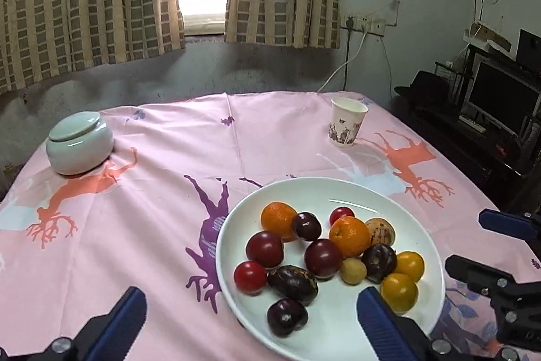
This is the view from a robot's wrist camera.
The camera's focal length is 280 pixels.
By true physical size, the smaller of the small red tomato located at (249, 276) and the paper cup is the small red tomato.
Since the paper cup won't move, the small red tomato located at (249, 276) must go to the right in the image to meet it.
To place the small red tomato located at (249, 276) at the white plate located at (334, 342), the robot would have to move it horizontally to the right in the image.
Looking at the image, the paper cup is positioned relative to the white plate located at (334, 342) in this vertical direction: up.
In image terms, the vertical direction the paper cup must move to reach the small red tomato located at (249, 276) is down.
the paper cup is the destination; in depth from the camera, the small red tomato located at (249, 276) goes farther
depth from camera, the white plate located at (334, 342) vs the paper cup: closer
